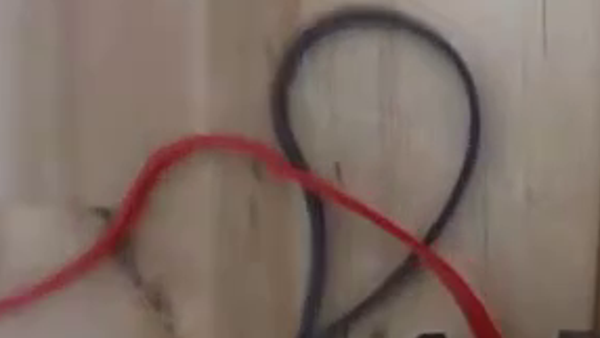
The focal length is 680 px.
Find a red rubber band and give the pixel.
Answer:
(122, 223)

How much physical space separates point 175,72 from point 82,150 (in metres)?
0.021

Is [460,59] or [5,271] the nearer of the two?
[460,59]

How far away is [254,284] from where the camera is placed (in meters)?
0.117

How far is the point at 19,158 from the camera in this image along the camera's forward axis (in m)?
0.128

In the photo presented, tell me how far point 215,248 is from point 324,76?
3.4cm

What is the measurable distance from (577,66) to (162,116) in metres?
0.069

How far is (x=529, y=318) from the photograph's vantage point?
105 mm

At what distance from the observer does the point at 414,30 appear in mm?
110

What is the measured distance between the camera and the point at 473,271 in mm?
108

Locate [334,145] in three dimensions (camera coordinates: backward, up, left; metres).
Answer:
(-0.114, 0.004, -0.006)

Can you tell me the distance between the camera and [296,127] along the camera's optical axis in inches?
4.53

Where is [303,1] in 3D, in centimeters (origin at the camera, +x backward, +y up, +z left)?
(-11.5, 2.7, -0.1)

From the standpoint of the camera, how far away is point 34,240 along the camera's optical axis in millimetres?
128

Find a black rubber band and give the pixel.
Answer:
(372, 133)

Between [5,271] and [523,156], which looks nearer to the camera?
[523,156]

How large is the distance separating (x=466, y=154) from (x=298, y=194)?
2.9 cm

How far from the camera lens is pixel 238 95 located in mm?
118
